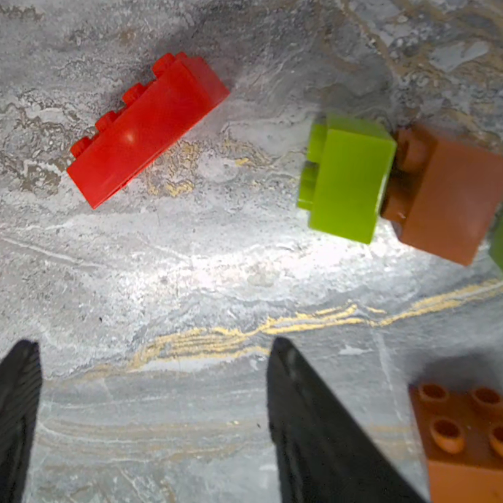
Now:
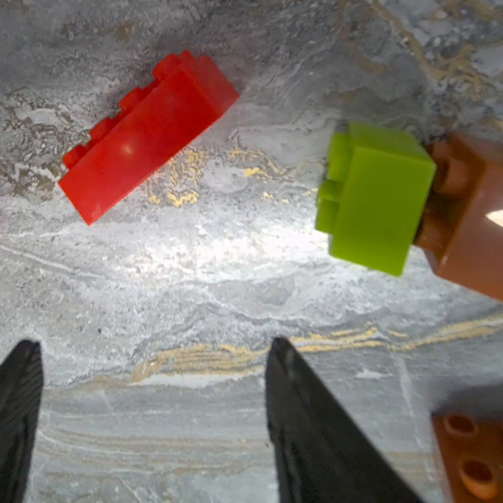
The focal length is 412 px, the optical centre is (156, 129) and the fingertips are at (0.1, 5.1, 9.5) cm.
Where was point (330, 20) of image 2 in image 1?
[308, 25]
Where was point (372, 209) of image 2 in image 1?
[342, 184]
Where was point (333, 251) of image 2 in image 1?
[311, 226]
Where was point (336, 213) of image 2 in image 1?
[313, 191]
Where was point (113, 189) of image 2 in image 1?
[116, 177]
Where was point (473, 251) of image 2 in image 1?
[430, 219]
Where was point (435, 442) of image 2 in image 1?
[413, 413]
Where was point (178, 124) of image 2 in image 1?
[174, 116]
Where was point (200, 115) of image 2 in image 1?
[194, 107]
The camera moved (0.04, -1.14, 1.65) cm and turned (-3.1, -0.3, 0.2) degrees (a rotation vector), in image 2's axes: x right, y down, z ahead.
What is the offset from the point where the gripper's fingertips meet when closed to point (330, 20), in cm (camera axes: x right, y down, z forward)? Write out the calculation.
Match in image 1: (308, 25)
Lens distortion: small
With the camera's turn undone = (308, 25) rotated by (3.1, 0.3, -0.2) degrees = (312, 0)
Disparity in y = 0 − 20 = -20 px
Pixels from centre = 0 − 129 = -129 px
Depth = (focal length × move down − pixels from centre × move ahead) / disparity = (412 × (-1.14) − (-129) × 1.65) / (-20) = (-469.68 − (-212.85)) / (-20) = -256.83 / (-20) = 12.8 cm
Right of the camera ≈ 5.4 cm
Down from the camera ≈ -3.2 cm
Offset = (right, down, depth) − fingertips = (5.4, -3.2, 12.8) − (0.1, 5.1, 9.5) = (5.3, -8.3, 3.3) cm
If I closed now, would that point be between the fingertips? no
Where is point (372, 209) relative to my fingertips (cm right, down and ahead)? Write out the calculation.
Match in image 1: (342, 184)
Lens distortion: small
With the camera's turn undone = (342, 184) rotated by (3.1, 0.3, -0.2) degrees = (344, 161)
Disparity in y = 161 − 209 = -48 px
Pixels from centre = 161 − 129 = 32 px
Depth = (focal length × move down − pixels from centre × move ahead) / disparity = (412 × (-1.14) − 32 × 1.65) / (-48) = (-469.68 − 52.8) / (-48) = -522.48 / (-48) = 10.9 cm
Right of the camera = (x − centre x) × depth / focal length = (372 − 156) × 10.9 / 412 = 5.7 cm
Down from the camera = (y − centre y) × depth / focal length = (209 − 129) × 10.9 / 412 = 2.1 cm
Offset = (right, down, depth) − fingertips = (5.7, 2.1, 10.9) − (0.1, 5.1, 9.5) = (5.6, -3.0, 1.4) cm
If I closed now, would that point be between the fingertips? no
